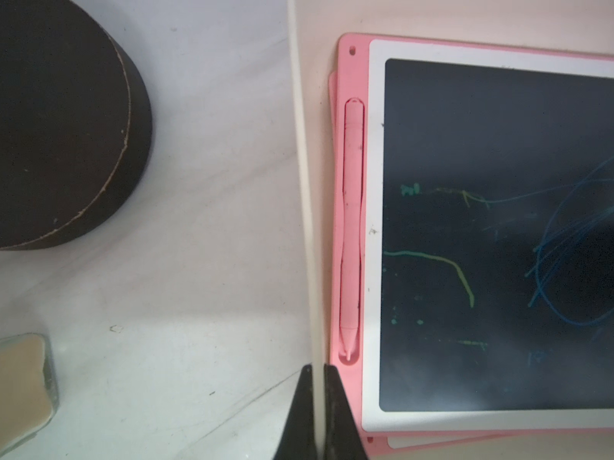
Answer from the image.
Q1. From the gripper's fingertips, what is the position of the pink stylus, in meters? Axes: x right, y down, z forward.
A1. (0.020, -0.106, 0.030)

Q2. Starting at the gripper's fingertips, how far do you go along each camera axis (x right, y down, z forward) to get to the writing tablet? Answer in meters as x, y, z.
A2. (0.099, -0.051, 0.032)

